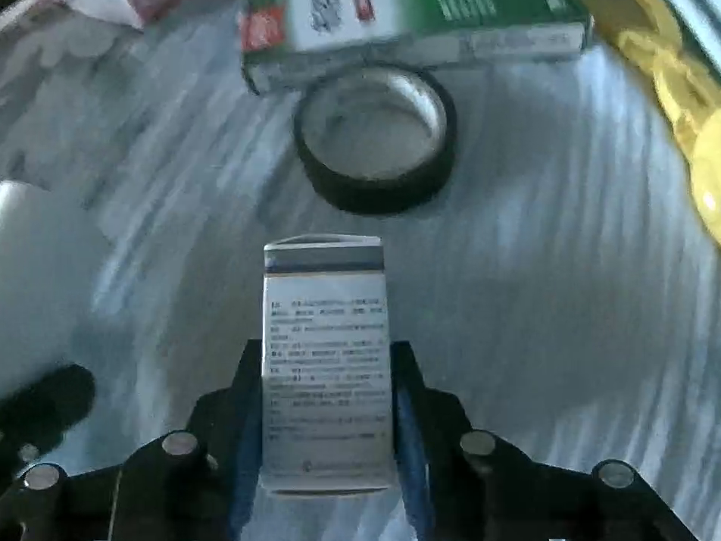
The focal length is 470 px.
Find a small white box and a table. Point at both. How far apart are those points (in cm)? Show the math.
Small white box: at (324, 365), depth ≈ 9.9 cm
Table: at (565, 320), depth ≈ 12.7 cm
Offset across the image ≈ 7.2 cm
Depth offset = 12.7 − 9.9 = 2.8 cm
Straight-line distance = √(offset across the image² + depth offset²) = √(7.2² + 2.8²) = 7.7 cm
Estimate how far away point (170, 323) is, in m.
0.15
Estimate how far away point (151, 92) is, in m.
0.20
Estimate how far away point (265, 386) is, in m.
0.10
